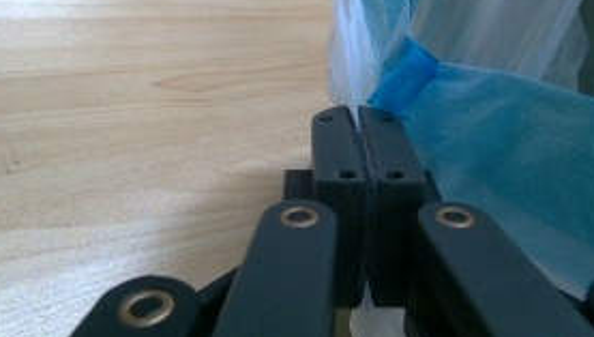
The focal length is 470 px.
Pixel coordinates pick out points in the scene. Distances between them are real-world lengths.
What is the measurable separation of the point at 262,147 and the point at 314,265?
0.187 m

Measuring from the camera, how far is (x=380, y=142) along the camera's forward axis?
0.101 m

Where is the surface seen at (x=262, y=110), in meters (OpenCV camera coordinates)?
(-0.019, -0.033, 0.264)

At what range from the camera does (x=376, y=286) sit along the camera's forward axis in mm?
92

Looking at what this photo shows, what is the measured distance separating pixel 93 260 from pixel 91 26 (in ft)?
0.410

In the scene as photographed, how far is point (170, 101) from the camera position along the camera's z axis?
237 millimetres

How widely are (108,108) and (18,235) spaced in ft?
0.231

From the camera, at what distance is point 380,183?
0.086m

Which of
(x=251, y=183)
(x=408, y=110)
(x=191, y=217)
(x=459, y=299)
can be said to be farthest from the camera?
(x=251, y=183)

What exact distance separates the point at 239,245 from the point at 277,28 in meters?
0.164

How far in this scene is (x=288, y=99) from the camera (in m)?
0.280

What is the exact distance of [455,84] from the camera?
0.129m

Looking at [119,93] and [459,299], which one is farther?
[119,93]

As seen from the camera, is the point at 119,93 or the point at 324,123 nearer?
the point at 324,123

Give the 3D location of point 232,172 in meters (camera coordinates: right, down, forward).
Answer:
(-0.031, 0.002, 0.231)

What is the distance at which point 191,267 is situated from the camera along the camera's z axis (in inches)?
7.70

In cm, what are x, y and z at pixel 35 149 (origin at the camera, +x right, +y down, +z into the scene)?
(-10.5, -0.8, 19.2)

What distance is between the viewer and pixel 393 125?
114 mm

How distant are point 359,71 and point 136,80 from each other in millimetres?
133

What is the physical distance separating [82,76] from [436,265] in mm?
203

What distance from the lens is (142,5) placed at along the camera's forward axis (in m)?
0.265

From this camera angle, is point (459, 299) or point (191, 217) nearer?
point (459, 299)

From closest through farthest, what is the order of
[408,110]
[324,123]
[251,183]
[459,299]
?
[459,299], [324,123], [408,110], [251,183]
